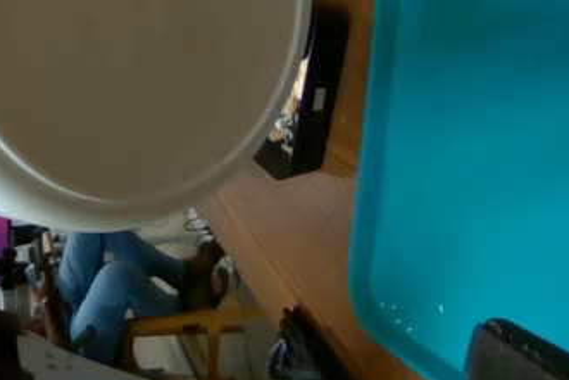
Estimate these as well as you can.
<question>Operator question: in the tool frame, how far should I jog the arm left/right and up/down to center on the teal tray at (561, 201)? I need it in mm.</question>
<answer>Right: 217 mm, then down: 105 mm.</answer>
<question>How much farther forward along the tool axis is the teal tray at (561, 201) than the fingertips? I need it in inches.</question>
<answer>8.9 in.</answer>
